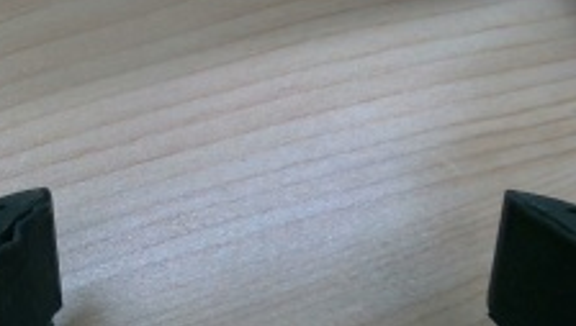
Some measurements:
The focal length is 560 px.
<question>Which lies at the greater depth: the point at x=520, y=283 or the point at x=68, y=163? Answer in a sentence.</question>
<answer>Out of the point at x=520, y=283 and the point at x=68, y=163, the one further from the camera is the point at x=68, y=163.</answer>
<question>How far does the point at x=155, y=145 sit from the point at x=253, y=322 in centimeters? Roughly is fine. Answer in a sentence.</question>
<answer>The vector from the point at x=253, y=322 to the point at x=155, y=145 has a length of 5 centimeters.</answer>
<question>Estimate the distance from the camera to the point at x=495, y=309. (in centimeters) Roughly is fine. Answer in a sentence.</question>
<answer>Along the camera's viewing axis, the point at x=495, y=309 is 11 centimeters out.</answer>
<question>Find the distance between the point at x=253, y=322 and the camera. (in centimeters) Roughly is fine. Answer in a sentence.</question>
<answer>The range from the camera to the point at x=253, y=322 is 11 centimeters.</answer>
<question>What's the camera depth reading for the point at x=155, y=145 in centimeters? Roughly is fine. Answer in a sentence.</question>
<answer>Along the camera's viewing axis, the point at x=155, y=145 is 12 centimeters out.</answer>
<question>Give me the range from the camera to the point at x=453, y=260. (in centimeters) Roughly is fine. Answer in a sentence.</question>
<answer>In camera coordinates, the point at x=453, y=260 has a depth of 12 centimeters.</answer>
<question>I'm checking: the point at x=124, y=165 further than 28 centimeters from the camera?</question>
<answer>no</answer>
